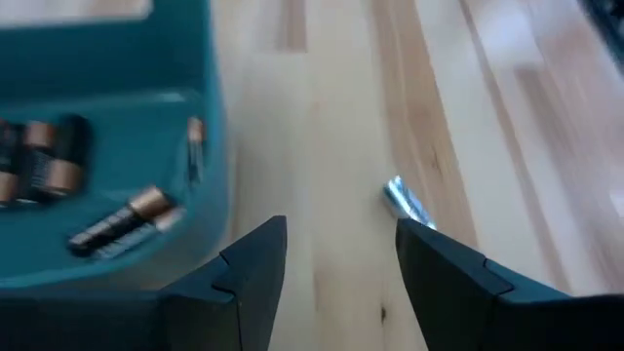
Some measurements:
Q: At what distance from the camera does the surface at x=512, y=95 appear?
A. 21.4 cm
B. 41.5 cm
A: A
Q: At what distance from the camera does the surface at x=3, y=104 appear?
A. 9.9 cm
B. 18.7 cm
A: B
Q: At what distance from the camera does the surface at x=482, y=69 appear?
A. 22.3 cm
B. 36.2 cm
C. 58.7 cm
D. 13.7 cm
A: A
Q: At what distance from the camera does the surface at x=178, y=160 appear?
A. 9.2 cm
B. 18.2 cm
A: B
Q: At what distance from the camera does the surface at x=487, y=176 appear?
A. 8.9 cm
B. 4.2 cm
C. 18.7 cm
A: C
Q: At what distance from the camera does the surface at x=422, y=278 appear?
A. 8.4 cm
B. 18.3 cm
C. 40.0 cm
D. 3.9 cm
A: A
